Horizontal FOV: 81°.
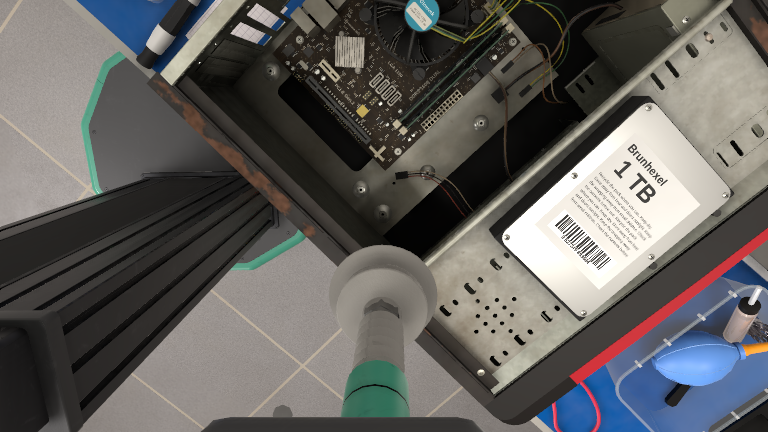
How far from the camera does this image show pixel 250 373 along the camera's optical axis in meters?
1.40

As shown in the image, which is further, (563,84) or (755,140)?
(563,84)

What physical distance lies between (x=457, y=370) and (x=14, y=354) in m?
0.35

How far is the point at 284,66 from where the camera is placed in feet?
1.56

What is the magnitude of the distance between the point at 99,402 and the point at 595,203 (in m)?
0.46

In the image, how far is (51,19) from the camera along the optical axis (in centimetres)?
115.1

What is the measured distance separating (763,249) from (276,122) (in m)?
0.55

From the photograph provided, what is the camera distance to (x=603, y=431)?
60.7cm

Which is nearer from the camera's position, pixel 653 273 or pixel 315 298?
pixel 653 273

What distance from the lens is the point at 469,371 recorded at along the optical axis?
1.291 ft

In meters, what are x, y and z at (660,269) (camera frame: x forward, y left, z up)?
(0.366, -0.224, -0.043)

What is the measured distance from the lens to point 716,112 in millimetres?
342

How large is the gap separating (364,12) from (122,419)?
1.57m

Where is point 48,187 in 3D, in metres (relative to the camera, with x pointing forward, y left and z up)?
(1.266, 0.939, 0.080)

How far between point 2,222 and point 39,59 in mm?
484

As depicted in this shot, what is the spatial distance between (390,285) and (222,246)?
0.60 metres

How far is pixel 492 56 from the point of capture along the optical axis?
0.46m

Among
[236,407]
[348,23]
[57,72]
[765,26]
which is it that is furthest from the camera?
[236,407]

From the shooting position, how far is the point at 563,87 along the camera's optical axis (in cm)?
49.2

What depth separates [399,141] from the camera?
493 mm

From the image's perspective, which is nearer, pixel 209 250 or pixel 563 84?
pixel 563 84

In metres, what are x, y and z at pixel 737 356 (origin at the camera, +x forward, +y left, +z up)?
(0.520, -0.407, -0.162)

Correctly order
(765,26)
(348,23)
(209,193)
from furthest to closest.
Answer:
(209,193)
(348,23)
(765,26)
